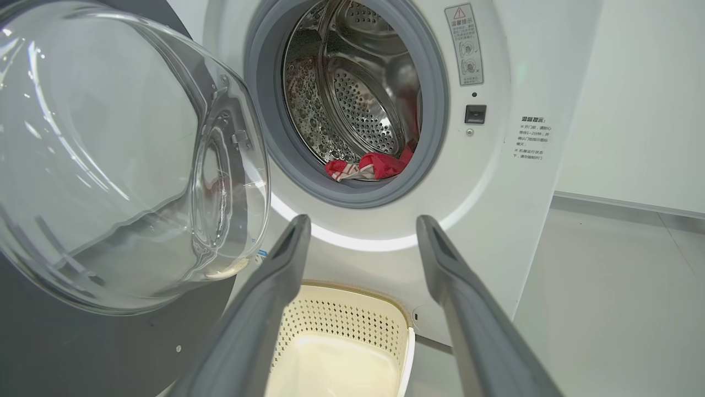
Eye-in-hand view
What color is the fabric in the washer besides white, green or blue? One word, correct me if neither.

Red

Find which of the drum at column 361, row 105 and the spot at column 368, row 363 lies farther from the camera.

the drum at column 361, row 105

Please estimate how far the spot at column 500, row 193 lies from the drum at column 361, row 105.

approximately 47.2 cm

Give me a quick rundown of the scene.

A white front-loading washing machine stands open, with a bit of red and white fabric inside its metal drum. Its clear door is swung out to the left, and a cream basket sits below the opening. Two dark gripper fingers reach in from the bottom, and the floor to the right is light grey.

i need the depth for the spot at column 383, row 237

approximately 43.4 cm

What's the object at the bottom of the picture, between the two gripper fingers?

A cream plastic laundry basket

